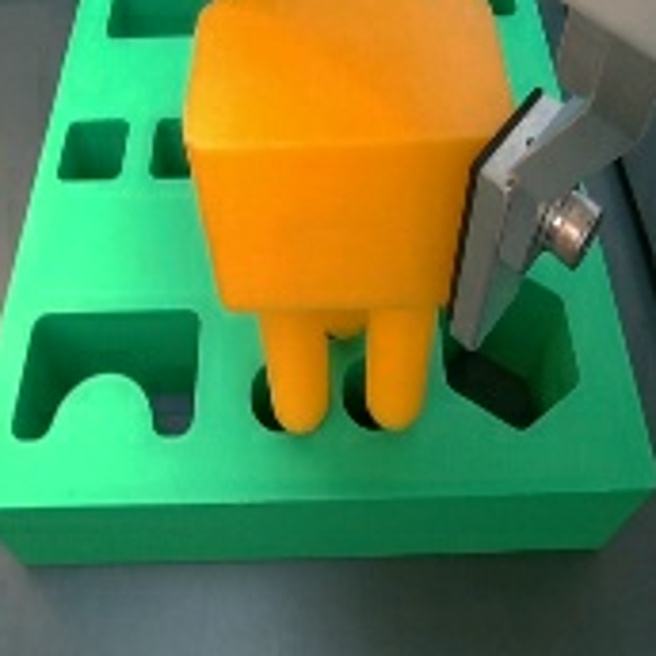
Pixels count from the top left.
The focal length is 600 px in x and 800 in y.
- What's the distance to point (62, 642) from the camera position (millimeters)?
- Close to 218 mm.
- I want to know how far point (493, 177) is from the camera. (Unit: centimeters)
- About 10.6 cm from the camera.
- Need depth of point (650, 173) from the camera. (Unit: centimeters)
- Roughly 29.1 cm from the viewpoint.
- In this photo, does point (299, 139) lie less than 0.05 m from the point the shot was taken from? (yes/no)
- No.
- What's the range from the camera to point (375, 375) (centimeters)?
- It's about 17.5 cm away.
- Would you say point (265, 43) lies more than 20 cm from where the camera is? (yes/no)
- No.
